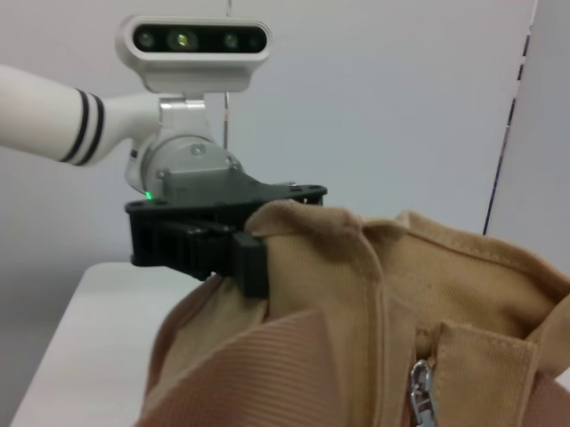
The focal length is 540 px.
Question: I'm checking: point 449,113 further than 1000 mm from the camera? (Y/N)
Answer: N

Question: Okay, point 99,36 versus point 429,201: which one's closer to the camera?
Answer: Pretty sure it's point 99,36.

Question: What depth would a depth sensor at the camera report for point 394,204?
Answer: About 851 mm.

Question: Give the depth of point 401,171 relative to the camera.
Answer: It's about 832 mm away.

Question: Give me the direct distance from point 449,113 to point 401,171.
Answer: About 109 mm.

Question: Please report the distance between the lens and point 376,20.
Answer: Estimated at 742 mm.

